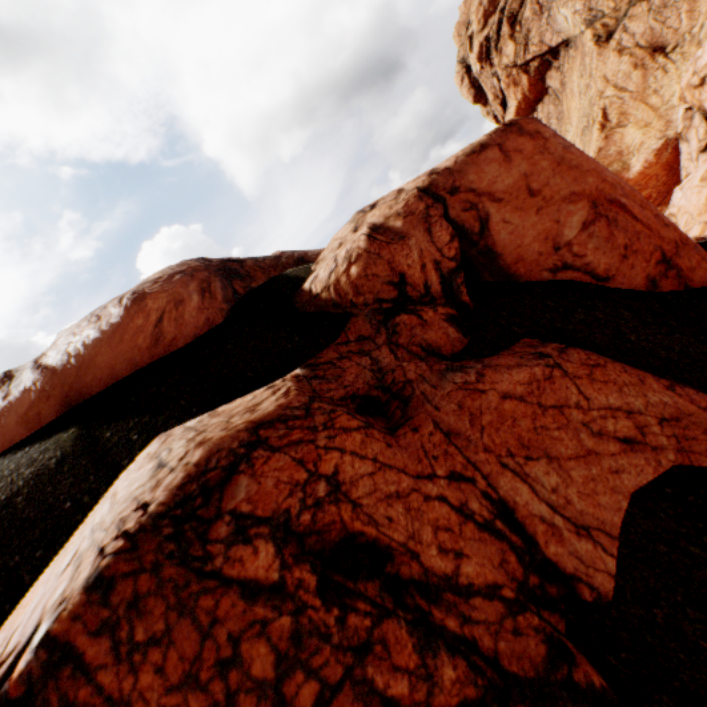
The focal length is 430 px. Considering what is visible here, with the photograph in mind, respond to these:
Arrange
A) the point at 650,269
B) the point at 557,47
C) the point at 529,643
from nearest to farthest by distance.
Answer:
1. the point at 529,643
2. the point at 650,269
3. the point at 557,47

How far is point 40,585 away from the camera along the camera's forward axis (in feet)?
11.7

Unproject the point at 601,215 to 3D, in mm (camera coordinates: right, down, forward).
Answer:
(4088, -2303, 6898)

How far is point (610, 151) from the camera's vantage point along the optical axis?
2650cm

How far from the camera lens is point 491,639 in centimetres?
322

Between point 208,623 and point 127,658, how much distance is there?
1.72 feet

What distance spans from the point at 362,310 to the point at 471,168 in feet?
11.3

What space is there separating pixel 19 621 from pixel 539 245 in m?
7.55

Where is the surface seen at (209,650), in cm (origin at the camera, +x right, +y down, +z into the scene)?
(-86, 175, 266)

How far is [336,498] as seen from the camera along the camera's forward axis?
11.2 ft

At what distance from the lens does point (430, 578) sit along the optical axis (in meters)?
3.35

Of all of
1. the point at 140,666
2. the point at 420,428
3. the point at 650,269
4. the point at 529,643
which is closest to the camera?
the point at 140,666

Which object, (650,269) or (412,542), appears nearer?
(412,542)

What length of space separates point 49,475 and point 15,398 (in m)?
2.08

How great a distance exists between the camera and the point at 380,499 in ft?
11.8

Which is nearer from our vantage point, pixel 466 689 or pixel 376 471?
pixel 466 689

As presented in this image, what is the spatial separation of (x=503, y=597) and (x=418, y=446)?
1.42 meters

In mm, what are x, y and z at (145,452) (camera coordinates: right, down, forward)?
(-2067, 965, 4314)

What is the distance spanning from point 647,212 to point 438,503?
6.63 metres

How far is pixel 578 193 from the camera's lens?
6992 millimetres

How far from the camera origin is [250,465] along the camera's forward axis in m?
3.50

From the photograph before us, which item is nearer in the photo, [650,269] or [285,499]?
[285,499]

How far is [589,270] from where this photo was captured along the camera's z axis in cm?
668
